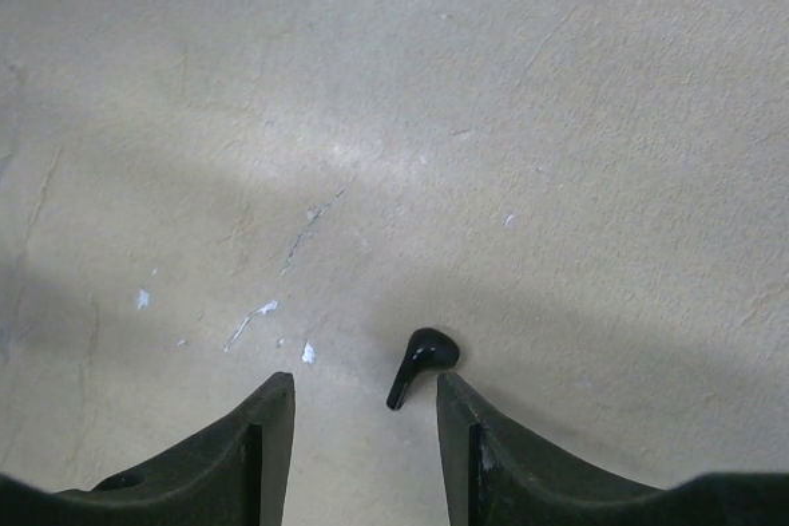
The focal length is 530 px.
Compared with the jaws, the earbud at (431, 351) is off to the right.
